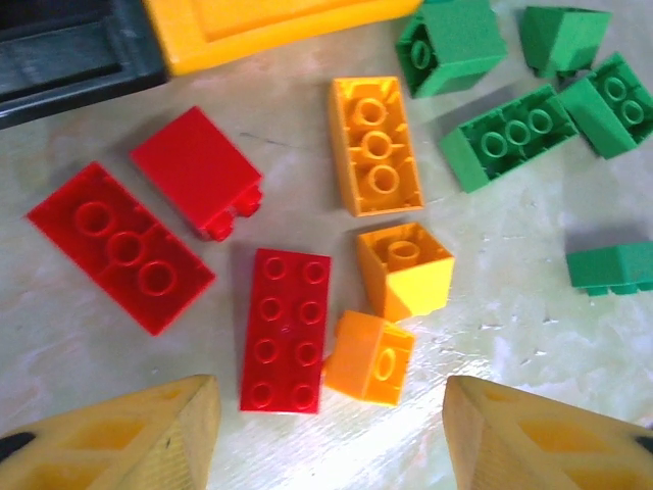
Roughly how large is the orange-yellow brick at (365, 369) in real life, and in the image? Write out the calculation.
Real span ~ 3.0 cm
Edges: (358, 398), (379, 318)
Span in pixels = sqrt((379 - 358)**2 + (398 - 318)**2) = 83 px
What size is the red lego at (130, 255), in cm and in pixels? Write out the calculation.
Real span ~ 6.3 cm
Edges: (60, 188), (184, 306)
Span in pixels = sqrt((184 - 60)**2 + (306 - 188)**2) = 171 px
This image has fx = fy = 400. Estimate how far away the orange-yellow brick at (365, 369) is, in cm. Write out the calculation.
Distance from the camera = focal length * real span / span in pixels = 400 * 3.0 / 83 = 14.5 cm
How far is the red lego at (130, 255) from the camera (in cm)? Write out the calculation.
Distance from the camera = focal length * real span / span in pixels = 400 * 6.3 / 171 = 14.7 cm
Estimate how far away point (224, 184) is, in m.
0.151
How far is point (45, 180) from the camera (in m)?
0.166
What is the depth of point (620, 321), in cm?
22.0
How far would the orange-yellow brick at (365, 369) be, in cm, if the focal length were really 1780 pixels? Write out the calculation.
Distance from the camera = focal length * real span / span in pixels = 1780 * 3.0 / 83 = 64.3 cm
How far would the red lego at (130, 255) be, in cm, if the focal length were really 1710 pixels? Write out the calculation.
Distance from the camera = focal length * real span / span in pixels = 1710 * 6.3 / 171 = 63.0 cm
